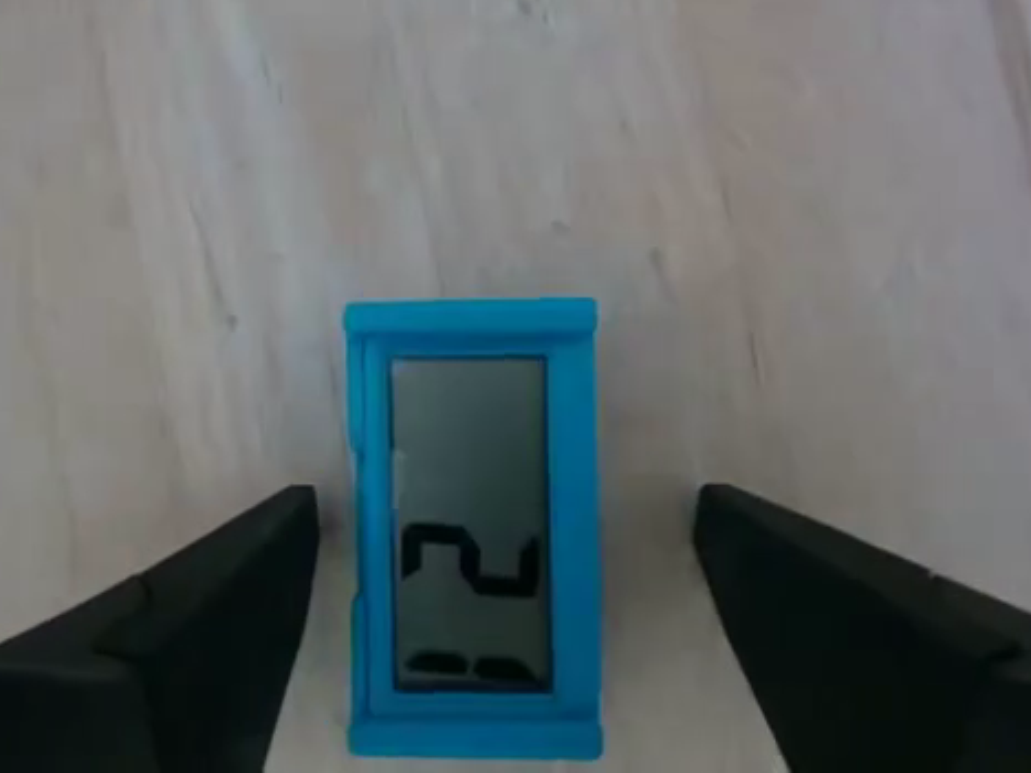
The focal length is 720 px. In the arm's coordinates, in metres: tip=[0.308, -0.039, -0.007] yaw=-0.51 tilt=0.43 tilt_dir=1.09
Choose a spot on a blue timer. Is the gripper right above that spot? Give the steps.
Blue timer: at (472, 527)
Spot straight below the gripper: (505, 508)
Error right in the image: about -0.006 m
Error up in the image: about -0.001 m
Image right, in the arm's axes = (cos(yaw), sin(yaw)) = (cos(-0.51), sin(-0.51)) = (0.873, -0.488)
Image up, in the arm's axes = (-sin(yaw), cos(yaw)) = (0.488, 0.873)
Move = error right * image right + error up * image up = -0.006 * (0.873, -0.488) + (-0.001) * (0.488, 0.873) = (-0.006, 0.002) m
Target = tip + move = (0.308, -0.039) + (-0.006, 0.002) = (0.302, -0.037) m
Distance to move = sqrt((-0.006)^2 + 0.002^2) = 0.006 m
Lined up (within 0.02 m)? 0.006 < 0.02, so yes
